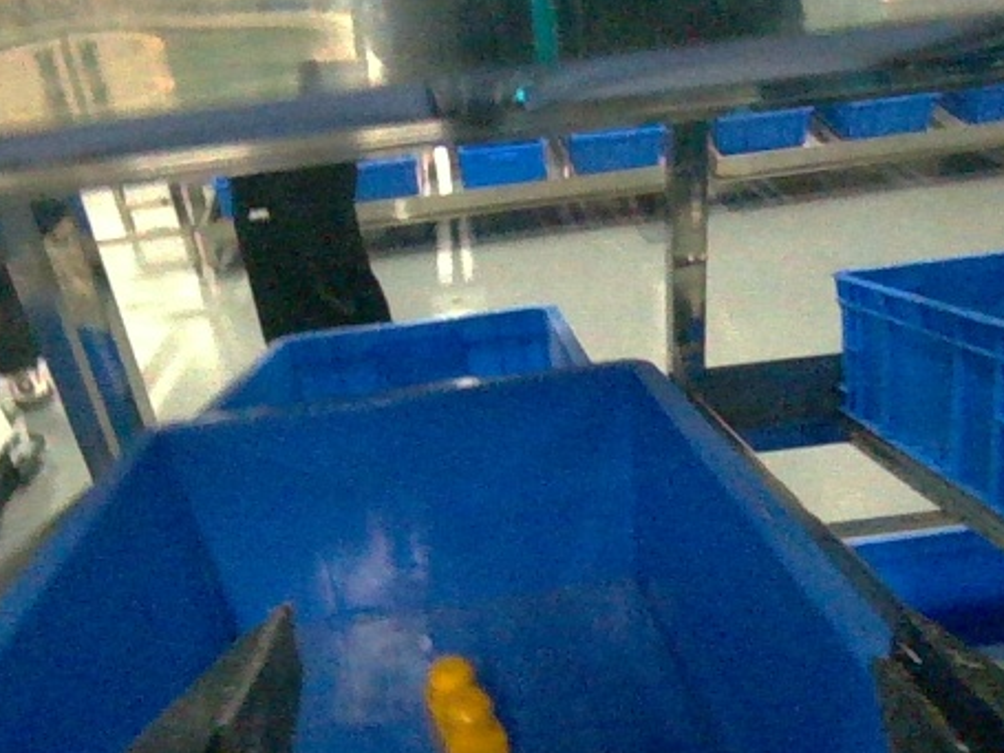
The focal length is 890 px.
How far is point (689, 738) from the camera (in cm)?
50.4
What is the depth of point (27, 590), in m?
0.406
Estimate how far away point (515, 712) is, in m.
0.543
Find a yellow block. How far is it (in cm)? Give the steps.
Pixel: (468, 732)
Edges: (435, 739), (500, 718)
Size in the image = sqrt((500 - 435)**2 + (739 - 718)**2) = 68 px
True size ~ 3.8 cm
Depth = focal length * true size / size in the image = 890 * 3.8 / 68 = 49.7 cm
